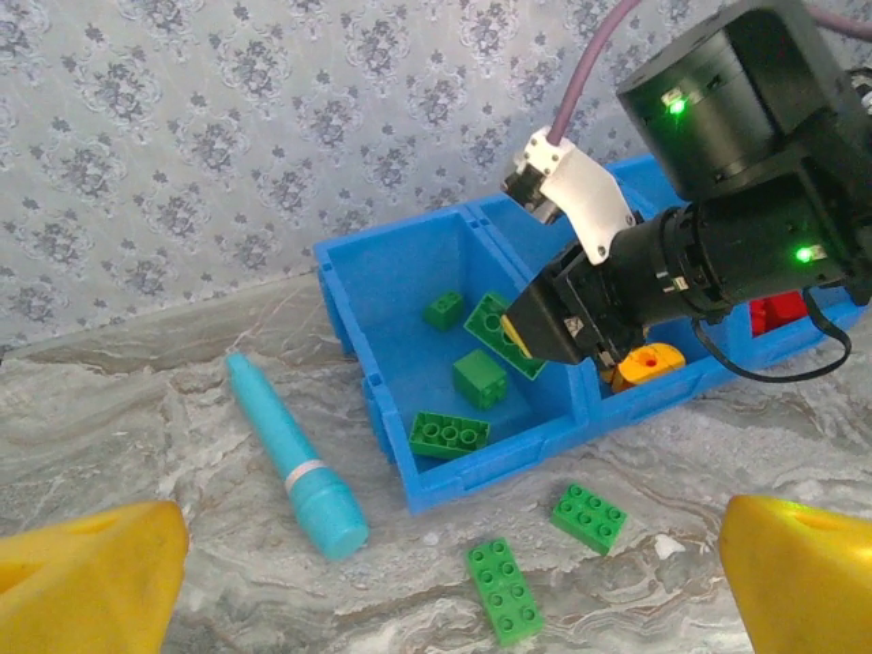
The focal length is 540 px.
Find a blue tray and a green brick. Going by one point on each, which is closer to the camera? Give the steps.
Blue tray: pixel (473, 248), depth ~ 50.5 cm
Green brick: pixel (582, 514), depth ~ 39.9 cm
Compare the depths: 39.9 < 50.5
Closer: green brick
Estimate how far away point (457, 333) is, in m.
0.555
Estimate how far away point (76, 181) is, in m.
0.496
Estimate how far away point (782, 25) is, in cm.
18.9
